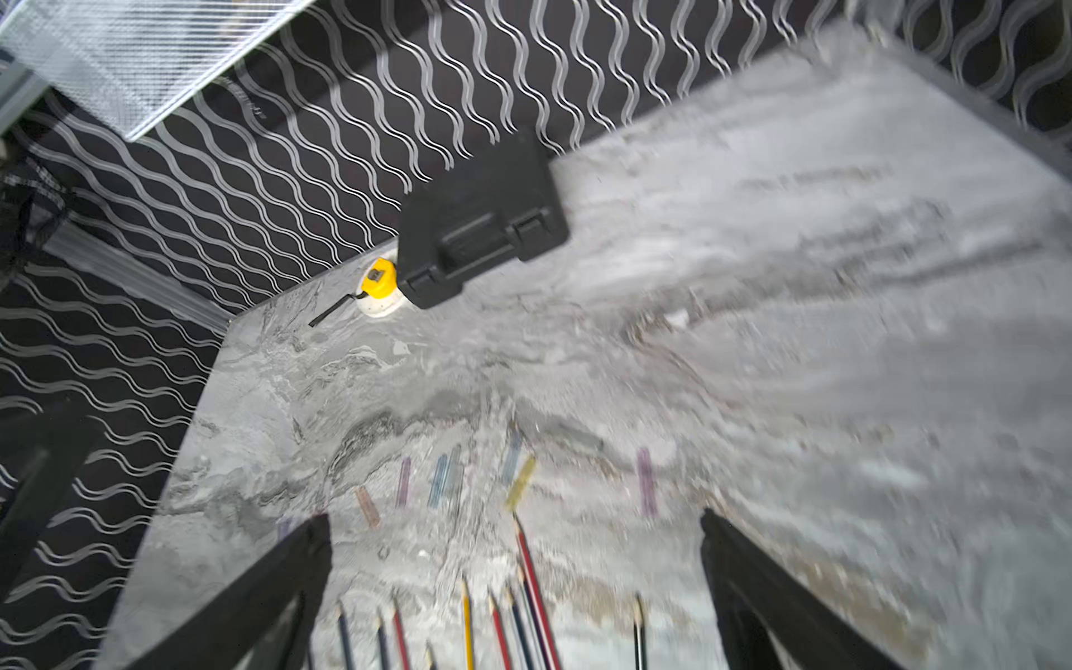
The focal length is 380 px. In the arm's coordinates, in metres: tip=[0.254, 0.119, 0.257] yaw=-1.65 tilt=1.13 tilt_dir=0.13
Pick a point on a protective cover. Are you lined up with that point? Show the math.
Protective cover: at (439, 481)
Where the gripper would land if lowered vertically: (656, 594)
Error right in the picture ~ -0.207 m
Error up in the picture ~ 0.098 m
Picture right, in the arm's axes = (cos(yaw), sin(yaw)) = (cos(-1.65), sin(-1.65)) = (-0.079, -0.997)
Picture up, in the arm's axes = (-sin(yaw), cos(yaw)) = (0.997, -0.079)
Move = error right * picture right + error up * picture up = -0.207 * (-0.079, -0.997) + 0.098 * (0.997, -0.079) = (0.114, 0.199) m
New position = tip + move = (0.254, 0.119) + (0.114, 0.199) = (0.368, 0.318) m
Length of the move = sqrt(0.114**2 + 0.199**2) = 0.229 m
Lined up (within 0.02 m)? 0.229 >= 0.02, so no
